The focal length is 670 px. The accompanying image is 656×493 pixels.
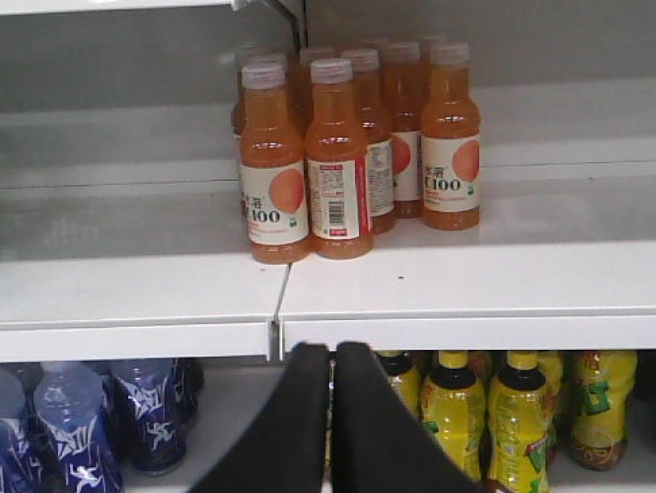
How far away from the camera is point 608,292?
22.86 inches

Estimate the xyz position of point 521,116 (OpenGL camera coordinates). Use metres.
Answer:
(0.245, 0.164, -0.839)

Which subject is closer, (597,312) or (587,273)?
(597,312)

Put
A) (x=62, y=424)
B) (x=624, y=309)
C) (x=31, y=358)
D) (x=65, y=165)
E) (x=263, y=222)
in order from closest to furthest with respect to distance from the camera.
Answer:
(x=624, y=309) < (x=31, y=358) < (x=263, y=222) < (x=62, y=424) < (x=65, y=165)

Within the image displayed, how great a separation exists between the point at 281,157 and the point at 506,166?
1.170ft

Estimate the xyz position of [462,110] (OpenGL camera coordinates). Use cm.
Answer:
(13.9, 14.1, -68.7)

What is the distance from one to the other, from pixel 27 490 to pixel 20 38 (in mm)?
547

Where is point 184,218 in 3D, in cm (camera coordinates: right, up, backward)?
(-17.7, 3.5, -81.8)

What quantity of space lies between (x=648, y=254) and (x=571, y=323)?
148 mm

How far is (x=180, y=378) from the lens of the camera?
864 millimetres

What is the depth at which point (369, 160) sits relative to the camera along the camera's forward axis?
2.229 feet

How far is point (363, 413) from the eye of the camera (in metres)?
0.091

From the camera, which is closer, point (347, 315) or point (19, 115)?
point (347, 315)

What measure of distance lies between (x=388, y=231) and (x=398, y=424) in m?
0.652

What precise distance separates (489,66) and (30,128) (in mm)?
604

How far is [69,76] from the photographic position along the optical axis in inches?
33.84

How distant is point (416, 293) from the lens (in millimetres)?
604

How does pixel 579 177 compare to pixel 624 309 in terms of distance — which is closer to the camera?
pixel 624 309

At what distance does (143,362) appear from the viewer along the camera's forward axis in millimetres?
785

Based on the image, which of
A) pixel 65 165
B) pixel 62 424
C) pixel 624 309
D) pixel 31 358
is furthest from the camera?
pixel 65 165

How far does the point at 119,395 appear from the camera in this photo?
31.40 inches

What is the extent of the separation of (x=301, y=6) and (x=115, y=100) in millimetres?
272

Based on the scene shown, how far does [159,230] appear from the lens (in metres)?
0.788
